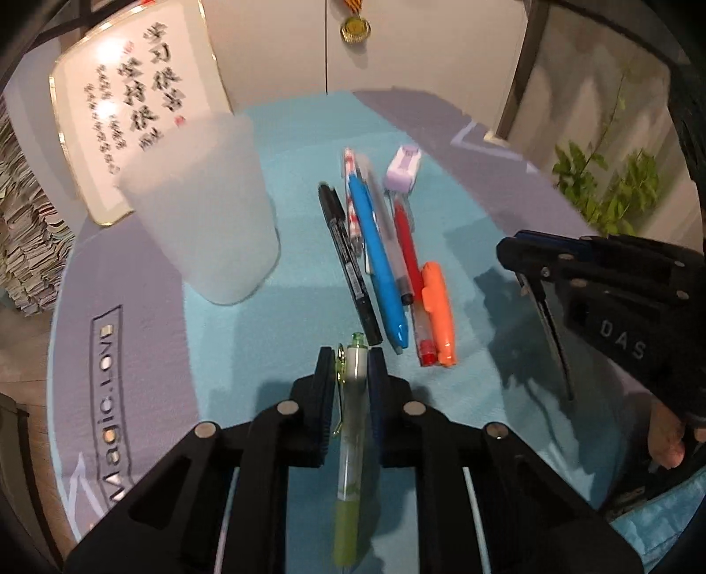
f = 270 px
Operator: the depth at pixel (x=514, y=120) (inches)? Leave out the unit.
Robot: 25.3
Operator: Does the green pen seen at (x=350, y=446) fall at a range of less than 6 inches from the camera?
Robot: yes
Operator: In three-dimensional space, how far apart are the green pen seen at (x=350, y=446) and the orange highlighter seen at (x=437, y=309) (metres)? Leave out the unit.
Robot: 0.088
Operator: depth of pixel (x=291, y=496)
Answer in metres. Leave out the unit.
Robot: 0.102
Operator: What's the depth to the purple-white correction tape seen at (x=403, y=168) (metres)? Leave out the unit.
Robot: 0.208
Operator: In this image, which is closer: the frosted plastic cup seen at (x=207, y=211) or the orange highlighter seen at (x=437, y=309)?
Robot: frosted plastic cup
